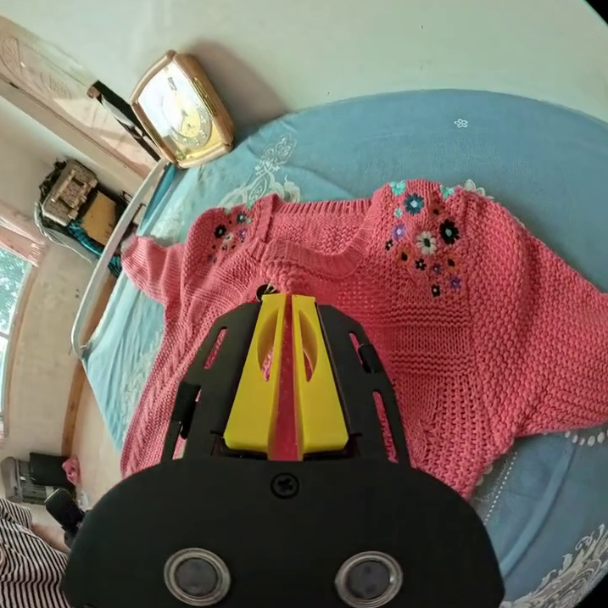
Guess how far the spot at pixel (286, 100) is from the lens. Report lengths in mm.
About 483 millimetres.

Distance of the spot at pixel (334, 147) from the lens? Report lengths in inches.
About 14.8 inches.

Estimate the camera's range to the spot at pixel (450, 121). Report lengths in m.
About 0.271 metres.

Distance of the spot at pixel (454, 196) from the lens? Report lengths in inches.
About 8.1 inches.

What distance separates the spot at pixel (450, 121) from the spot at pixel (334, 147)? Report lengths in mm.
About 210 millimetres.

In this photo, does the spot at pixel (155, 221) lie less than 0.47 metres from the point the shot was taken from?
Nope.

